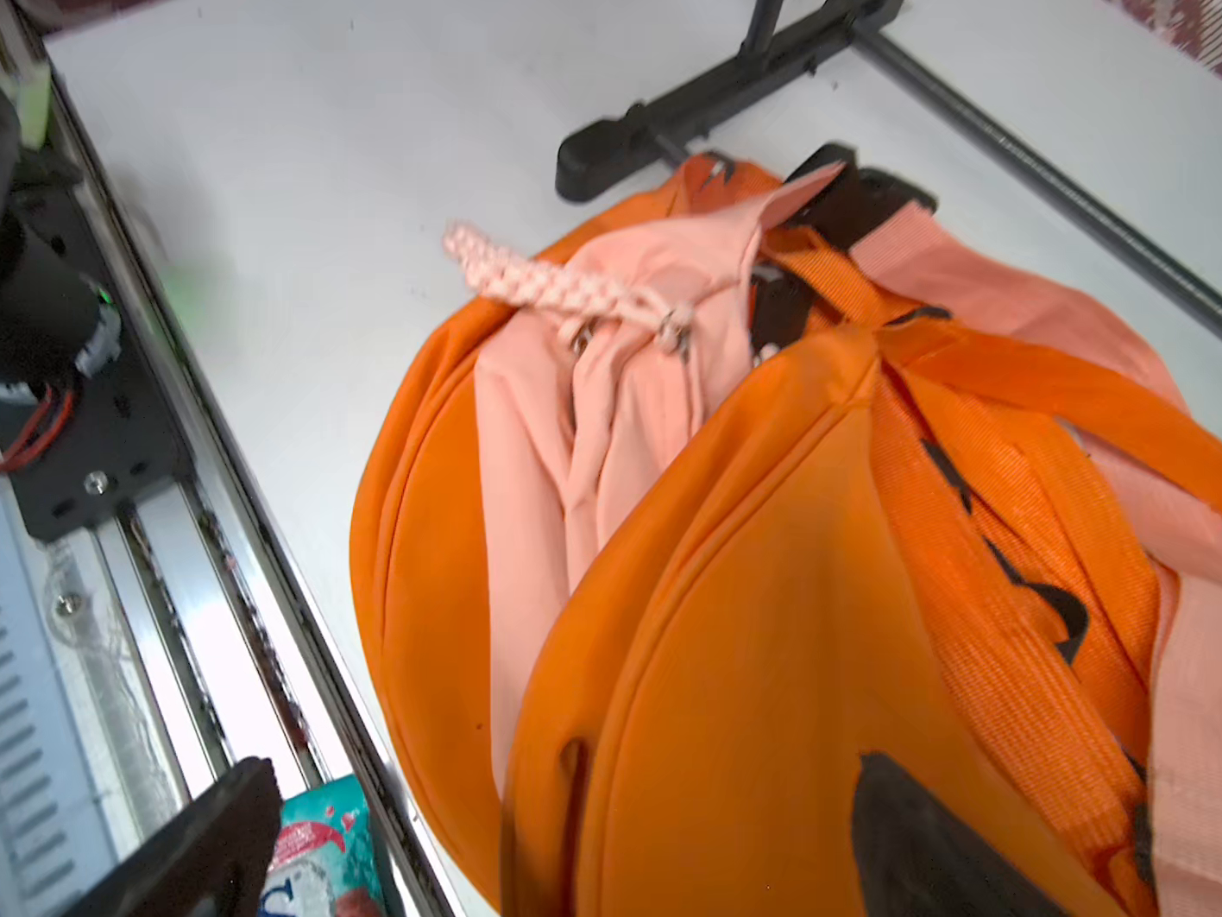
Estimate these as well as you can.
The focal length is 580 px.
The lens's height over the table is 27.4 centimeters.
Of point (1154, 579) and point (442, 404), point (442, 404) is higher.
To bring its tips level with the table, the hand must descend 16.6 centimeters.
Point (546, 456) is 10.2 centimeters above the table.
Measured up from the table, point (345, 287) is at 0.0 centimeters.
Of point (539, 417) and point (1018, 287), point (1018, 287) is lower.
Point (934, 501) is 4.4 centimeters above the table.
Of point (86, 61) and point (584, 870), point (86, 61) is lower.
